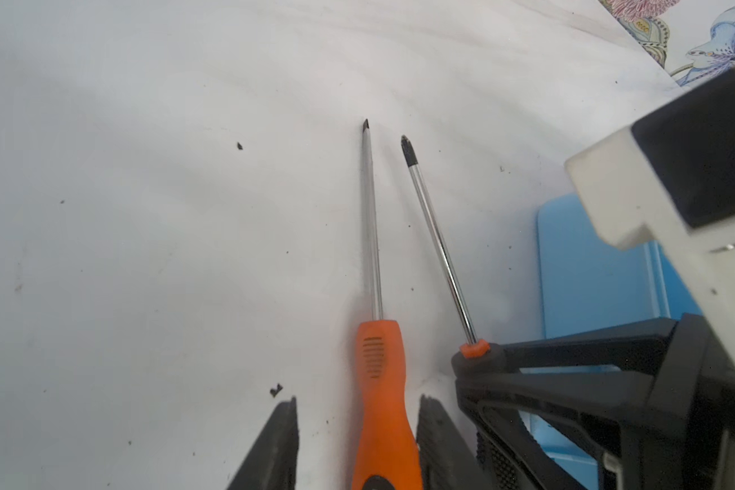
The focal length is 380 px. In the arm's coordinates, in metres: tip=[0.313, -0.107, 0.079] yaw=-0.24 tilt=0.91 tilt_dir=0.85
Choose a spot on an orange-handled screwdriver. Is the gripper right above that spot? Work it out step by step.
Orange-handled screwdriver: at (386, 481)
Spot straight below the gripper: (265, 394)
Gap right in the image ~ 0.041 m
Gap up in the image ~ -0.028 m
Image right, in the arm's axes = (cos(yaw), sin(yaw)) = (cos(-0.24), sin(-0.24)) = (0.971, -0.238)
Image up, in the arm's axes = (-sin(yaw), cos(yaw)) = (0.238, 0.971)
Move = gap right * image right + gap up * image up = 0.041 * (0.971, -0.238) + (-0.028) * (0.238, 0.971) = (0.033, -0.037) m
Target = tip + move = (0.313, -0.107) + (0.033, -0.037) = (0.346, -0.144) m
Length of the move = sqrt(0.033**2 + (-0.037)**2) = 0.050 m
Lined up (within 0.02 m)? 0.050 >= 0.02, so no
